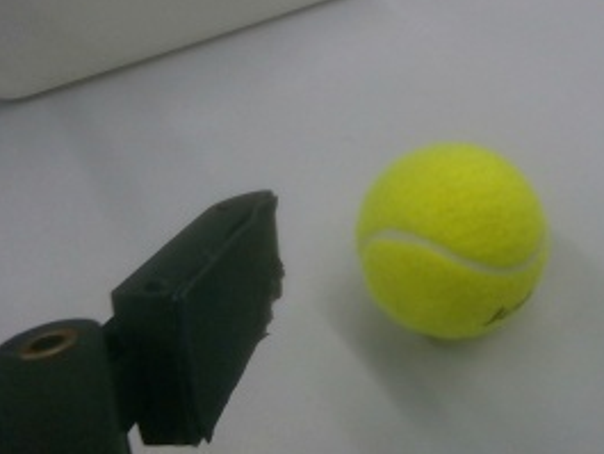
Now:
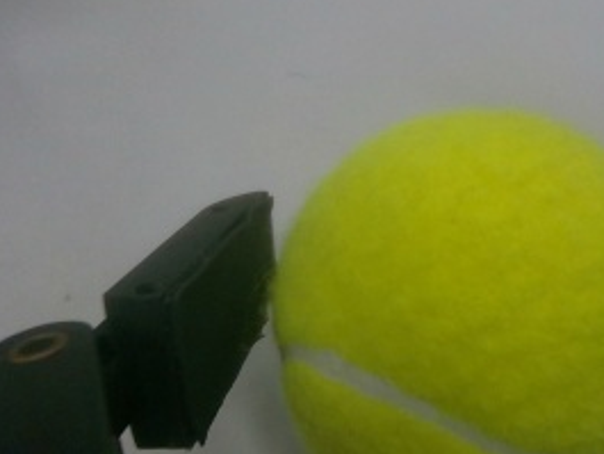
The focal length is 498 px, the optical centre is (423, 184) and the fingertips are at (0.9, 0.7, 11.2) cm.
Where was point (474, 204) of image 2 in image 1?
[447, 169]
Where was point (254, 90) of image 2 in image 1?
[317, 142]
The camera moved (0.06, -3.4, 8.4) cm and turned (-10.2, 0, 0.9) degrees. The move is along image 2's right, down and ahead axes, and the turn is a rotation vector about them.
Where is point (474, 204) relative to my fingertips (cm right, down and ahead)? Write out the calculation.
Match in image 1: (447, 169)
Lens distortion: small
Corrected for the turn = (447, 169) rotated by (10.2, 0, -0.9) degrees = (447, 78)
Shift in y = 78 - 204 = -126 px
Pixels from centre = 78 - 184 = -106 px
Depth = (focal length * move down - pixels from centre * move ahead) / shift = (498 * (-3.4) - (-106) * 8.4) / (-126) = (-1693.2 - (-890.4)) / (-126) = -802.8 / (-126) = 6.4 cm
Right of the camera = (x - centre x) * depth / focal length = (474 - 423) * 6.4 / 498 = 0.7 cm
Down from the camera = (y - centre y) * depth / focal length = (204 - 184) * 6.4 / 498 = 0.3 cm
From the fingertips = (right, down, depth) - fingertips = (0.7, 0.3, 6.4) - (0.9, 0.7, 11.2) = (-0.2, -0.4, -4.8) cm
Would the fingertips close on that exact spot? no
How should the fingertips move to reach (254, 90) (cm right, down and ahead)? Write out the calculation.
Match in image 1: (317, 142)
Lens distortion: small
Corrected for the turn = (317, 142) rotated by (10.2, 0, -0.9) degrees = (312, 52)
Shift in x = 312 - 254 = 58 px
Pixels from centre = 312 - 423 = -111 px
Depth = (focal length * move right - pixels from centre * move ahead) / shift = (498 * 0.06 - (-111) * 8.4) / 58 = (29.88 - (-932.4)) / 58 = 962.28 / 58 = 16.6 cm
Right of the camera = (x - centre x) * depth / focal length = (254 - 423) * 16.6 / 498 = -5.6 cm
Down from the camera = (y - centre y) * depth / focal length = (90 - 184) * 16.6 / 498 = -3.1 cm
From the fingertips = (right, down, depth) - fingertips = (-5.6, -3.1, 16.6) - (0.9, 0.7, 11.2) = (-6.5, -3.8, 5.4) cm
Would the fingertips close on that exact spot? no
